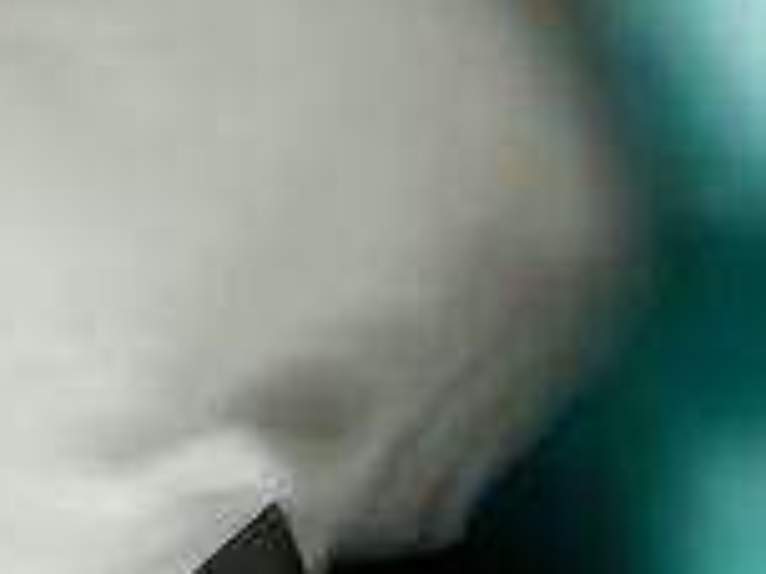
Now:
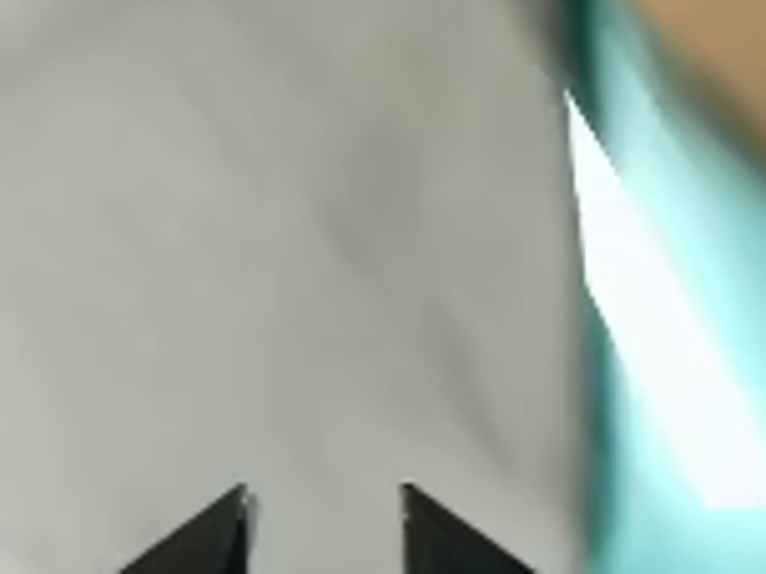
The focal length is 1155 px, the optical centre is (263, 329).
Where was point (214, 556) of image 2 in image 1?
on the gripper
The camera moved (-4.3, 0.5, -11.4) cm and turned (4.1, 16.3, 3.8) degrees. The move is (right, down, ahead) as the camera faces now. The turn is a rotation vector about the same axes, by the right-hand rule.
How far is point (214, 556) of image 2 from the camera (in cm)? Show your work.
In image 1: it moves with the camera, so can't triangulate
Depth ≈ 16.5 cm
